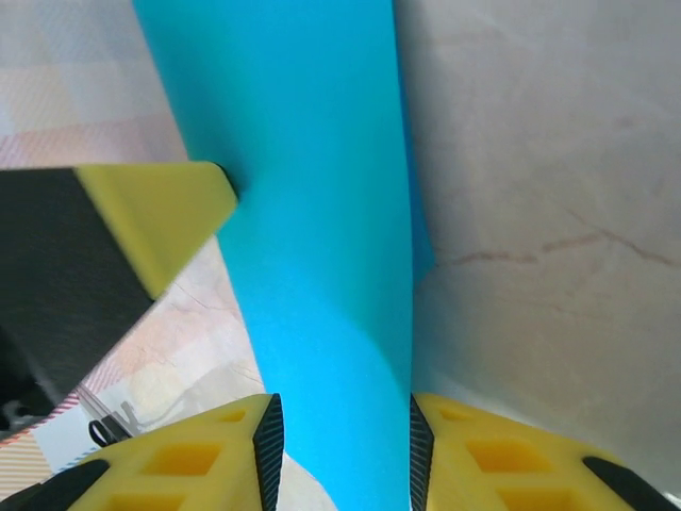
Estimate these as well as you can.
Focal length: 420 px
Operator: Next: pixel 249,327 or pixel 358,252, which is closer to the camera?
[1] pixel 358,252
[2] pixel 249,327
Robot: 1
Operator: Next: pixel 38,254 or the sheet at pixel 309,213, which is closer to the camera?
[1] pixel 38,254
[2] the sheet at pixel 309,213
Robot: 1
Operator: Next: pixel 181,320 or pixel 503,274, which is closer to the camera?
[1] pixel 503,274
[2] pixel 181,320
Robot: 1
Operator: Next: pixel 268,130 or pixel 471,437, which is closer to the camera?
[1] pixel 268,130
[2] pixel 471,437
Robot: 2
